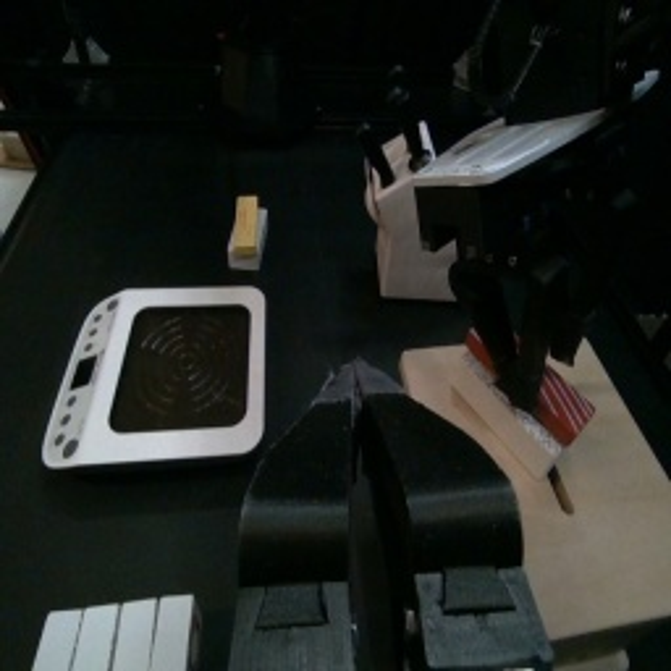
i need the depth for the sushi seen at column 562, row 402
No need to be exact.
Close to 10 inches.
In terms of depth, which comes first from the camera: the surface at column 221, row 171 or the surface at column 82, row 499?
The surface at column 82, row 499, I think.
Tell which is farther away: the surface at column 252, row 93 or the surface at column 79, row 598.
My answer is the surface at column 252, row 93.
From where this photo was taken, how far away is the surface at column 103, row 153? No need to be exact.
The depth is 24 inches.
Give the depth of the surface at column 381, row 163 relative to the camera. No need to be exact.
Roughly 16 inches from the viewpoint.
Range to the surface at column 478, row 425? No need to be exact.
I'd say 11 inches.
